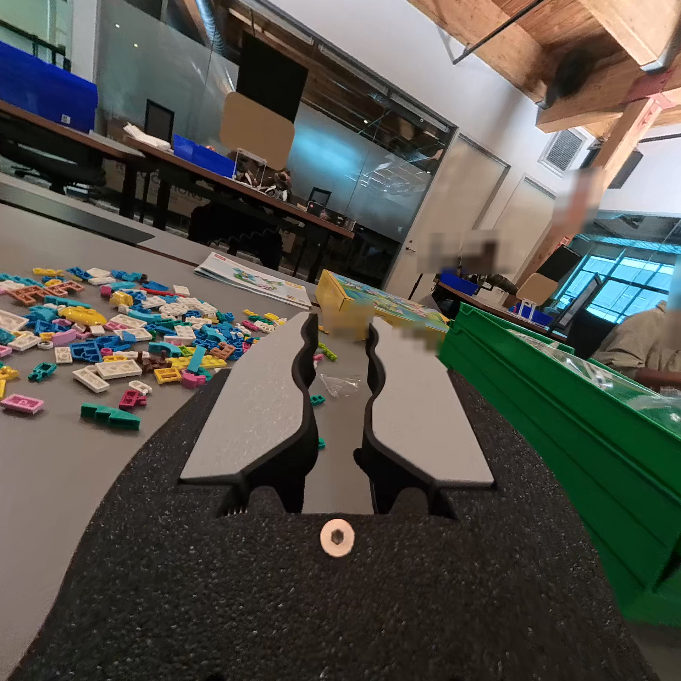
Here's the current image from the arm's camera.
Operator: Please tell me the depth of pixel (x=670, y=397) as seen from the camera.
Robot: Looks like 0.17 meters.
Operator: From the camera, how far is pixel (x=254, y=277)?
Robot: Depth: 0.54 meters.
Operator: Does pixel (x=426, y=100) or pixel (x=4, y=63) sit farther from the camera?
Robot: I think pixel (x=426, y=100).
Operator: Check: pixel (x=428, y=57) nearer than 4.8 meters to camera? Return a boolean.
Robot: True
